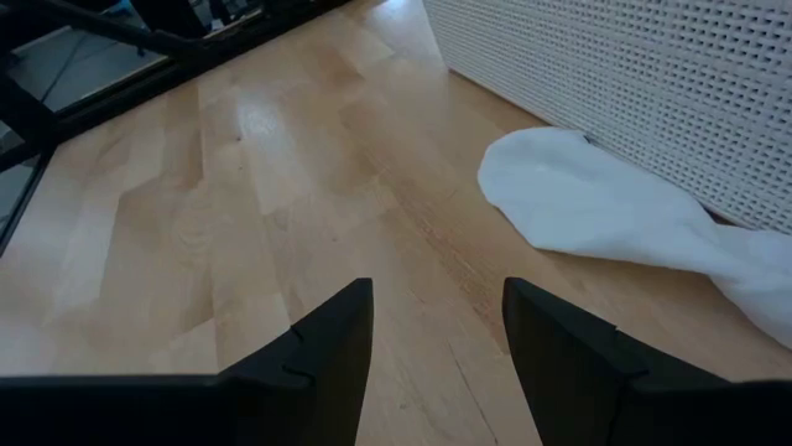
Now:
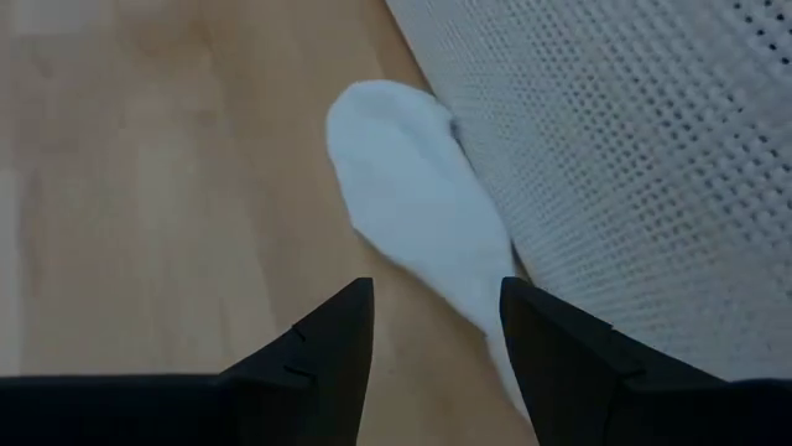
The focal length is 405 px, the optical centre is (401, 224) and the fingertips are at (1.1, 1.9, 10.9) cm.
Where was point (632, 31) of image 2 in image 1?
out of view
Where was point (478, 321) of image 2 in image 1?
[693, 267]
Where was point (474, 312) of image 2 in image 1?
[688, 262]
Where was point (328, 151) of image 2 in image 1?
[489, 201]
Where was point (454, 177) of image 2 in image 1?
[609, 173]
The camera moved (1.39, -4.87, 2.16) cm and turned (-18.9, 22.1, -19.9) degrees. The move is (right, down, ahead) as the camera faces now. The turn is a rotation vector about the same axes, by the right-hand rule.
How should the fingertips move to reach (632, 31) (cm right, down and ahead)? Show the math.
Same point in image 1: out of view, so can't triangulate
Depth by eye: about 11.3 cm
Right of the camera: about 6.6 cm
Down from the camera: about -5.5 cm
Offset = (right, down, depth) - fingertips = (6.6, -5.5, 11.3) - (1.1, 1.9, 10.9) = (5.5, -7.4, 0.4) cm
Between the fingers? no
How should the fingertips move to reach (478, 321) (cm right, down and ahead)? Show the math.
Same point in image 1: (693, 267)
Lens distortion: small
With the camera's turn undone = (693, 267) rotated by (18.9, -22.1, 19.9) degrees = (495, 194)
Shift in y = 194 - 321 = -127 px
Pixels from centre = 194 - 224 = -30 px
Depth = (focal length * move down - pixels from centre * move ahead) / shift = (405 * (-4.87) - (-30) * 2.16) / (-127) = (-1972.35 - (-64.8)) / (-127) = -1907.55 / (-127) = 15.0 cm
Right of the camera = (x - centre x) * depth / focal length = (478 - 401) * 15.0 / 405 = 2.9 cm
Down from the camera = (y - centre y) * depth / focal length = (321 - 224) * 15.0 / 405 = 3.6 cm
Offset = (right, down, depth) - fingertips = (2.9, 3.6, 15.0) - (1.1, 1.9, 10.9) = (1.8, 1.7, 4.1) cm
Between the fingers? no
